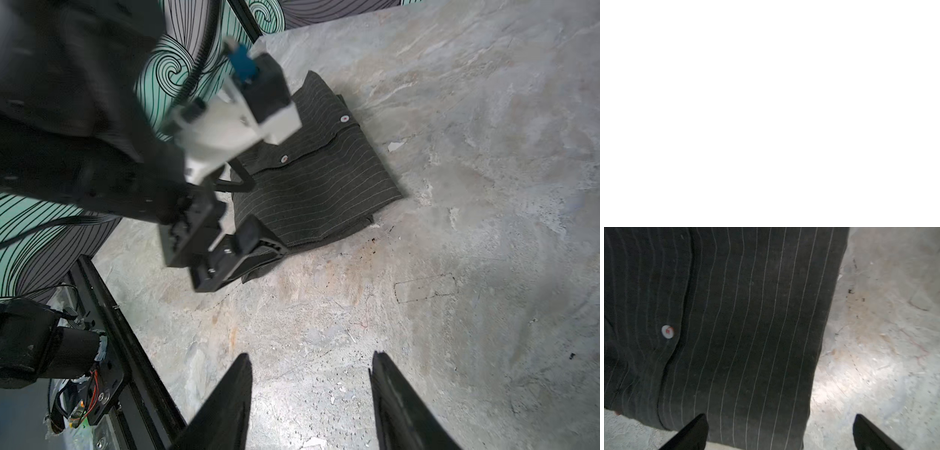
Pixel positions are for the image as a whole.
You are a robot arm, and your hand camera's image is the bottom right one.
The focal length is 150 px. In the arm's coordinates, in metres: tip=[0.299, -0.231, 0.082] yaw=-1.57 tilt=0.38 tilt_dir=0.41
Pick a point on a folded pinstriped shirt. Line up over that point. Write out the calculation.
Folded pinstriped shirt: at (753, 313)
Where the gripper would land: (785, 391)
Error right in the picture ~ -0.032 m
Error up in the picture ~ 0.063 m
Picture right, in the arm's axes = (cos(yaw), sin(yaw)) = (cos(-1.57), sin(-1.57)) = (0.001, -1.000)
Picture up, in the arm's axes = (-sin(yaw), cos(yaw)) = (1.000, 0.001)
Move = error right * picture right + error up * picture up = -0.032 * (0.001, -1.000) + 0.063 * (1.000, 0.001) = (0.063, 0.032) m
New position = tip + move = (0.299, -0.231) + (0.063, 0.032) = (0.362, -0.199) m
Distance to move = sqrt(0.063**2 + 0.032**2) = 0.071 m
Lined up already (within 0.02 m)? 0.071 >= 0.02, so no
